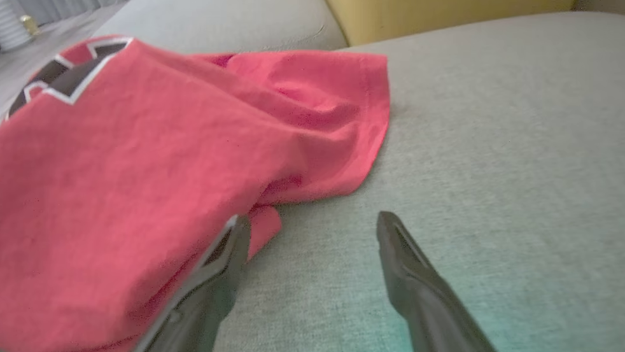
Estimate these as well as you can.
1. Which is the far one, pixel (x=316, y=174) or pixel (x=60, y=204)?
Pixel (x=316, y=174), by depth.
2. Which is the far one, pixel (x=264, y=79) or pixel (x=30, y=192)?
Pixel (x=264, y=79), by depth.
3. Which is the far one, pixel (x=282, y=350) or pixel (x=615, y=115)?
Pixel (x=615, y=115), by depth.
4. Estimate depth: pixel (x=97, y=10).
That's 3082 millimetres.
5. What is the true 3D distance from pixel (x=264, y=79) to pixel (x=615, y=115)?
Best guess: 212 millimetres.
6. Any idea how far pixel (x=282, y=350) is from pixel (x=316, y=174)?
About 84 millimetres.
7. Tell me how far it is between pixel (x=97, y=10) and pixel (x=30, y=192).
Looks like 3922 millimetres.
